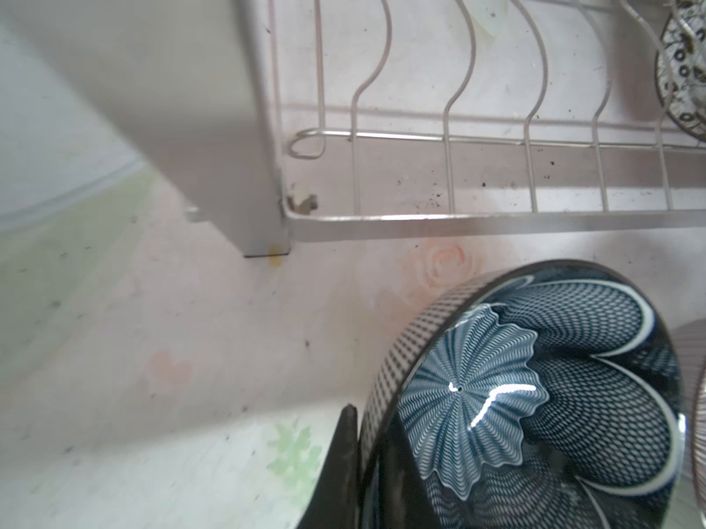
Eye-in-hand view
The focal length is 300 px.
Could you check which is nearer to the camera, the point at 491,182 or the point at 561,394? Reply in plain English.
The point at 561,394 is nearer.

Is the distance from the camera to the point at 406,99 greater than the distance to the point at 185,310? (yes/no)
yes

What's the depth of the point at 345,322 in this frame, in centimetres? Reply in plain English.
Depth: 14.4 cm.

Compute the depth of the point at 658,474 in camera coordinates. Answer in centimetres. Reply in plain English.
Approximately 9.8 cm.

Could you estimate how far the point at 110,202 is from the camera, in centimetres? Reply in plain English.
13.2 cm, roughly.

